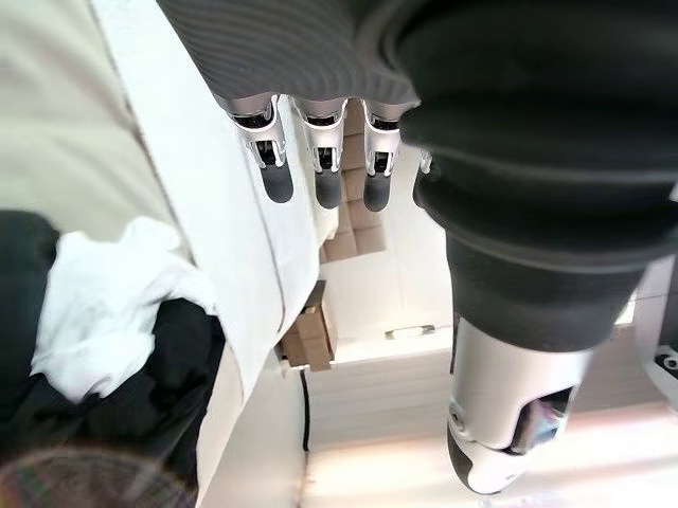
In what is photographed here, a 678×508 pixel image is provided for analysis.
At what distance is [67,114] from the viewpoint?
37.3 centimetres

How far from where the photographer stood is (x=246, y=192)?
843mm

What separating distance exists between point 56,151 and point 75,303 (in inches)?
7.00

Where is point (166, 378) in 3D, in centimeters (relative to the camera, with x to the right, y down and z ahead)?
(-19.4, 10.8, 35.6)

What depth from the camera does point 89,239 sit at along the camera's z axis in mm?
373

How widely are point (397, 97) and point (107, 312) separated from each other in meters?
0.338

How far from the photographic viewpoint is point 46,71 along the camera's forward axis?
0.347m

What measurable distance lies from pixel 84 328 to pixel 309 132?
0.941 feet

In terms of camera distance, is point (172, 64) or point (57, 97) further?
point (172, 64)

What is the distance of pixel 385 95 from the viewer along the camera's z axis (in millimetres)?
84

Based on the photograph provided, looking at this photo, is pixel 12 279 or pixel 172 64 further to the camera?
pixel 172 64

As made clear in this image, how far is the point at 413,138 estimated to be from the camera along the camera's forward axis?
6.0 cm

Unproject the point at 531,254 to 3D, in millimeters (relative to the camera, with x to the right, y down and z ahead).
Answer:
(27, -3, 49)

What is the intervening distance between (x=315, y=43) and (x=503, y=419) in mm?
87

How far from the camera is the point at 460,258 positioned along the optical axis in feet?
0.200

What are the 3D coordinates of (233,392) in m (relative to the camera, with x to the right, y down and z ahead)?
(-0.225, 0.226, 0.651)

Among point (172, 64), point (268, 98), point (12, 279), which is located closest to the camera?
point (268, 98)

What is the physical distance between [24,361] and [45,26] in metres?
0.351

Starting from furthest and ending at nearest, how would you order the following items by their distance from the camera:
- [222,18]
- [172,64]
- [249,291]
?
[249,291] > [172,64] > [222,18]

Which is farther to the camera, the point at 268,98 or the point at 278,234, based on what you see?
the point at 278,234

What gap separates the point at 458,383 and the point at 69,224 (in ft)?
1.412

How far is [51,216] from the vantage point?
1.093ft

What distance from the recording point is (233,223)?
2.456 ft
